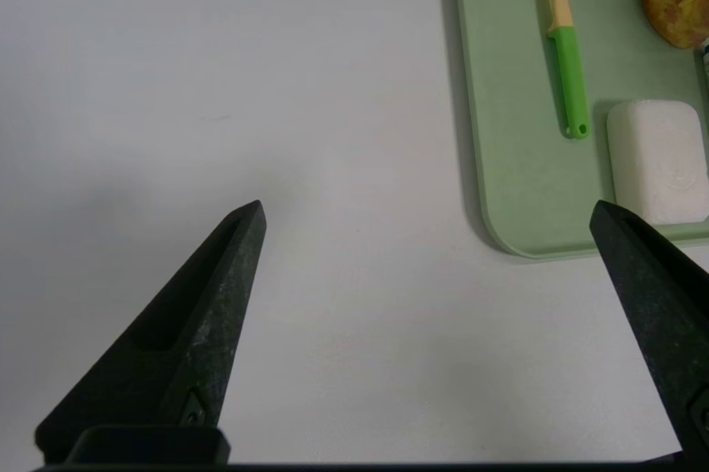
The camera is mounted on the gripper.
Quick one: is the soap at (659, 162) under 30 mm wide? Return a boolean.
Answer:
False
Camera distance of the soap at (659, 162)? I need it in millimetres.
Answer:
Roughly 287 mm from the viewpoint.
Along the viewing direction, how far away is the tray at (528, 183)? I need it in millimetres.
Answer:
The camera is 288 mm from the tray at (528, 183).
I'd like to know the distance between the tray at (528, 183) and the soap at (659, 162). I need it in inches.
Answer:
Close to 3.5 in.
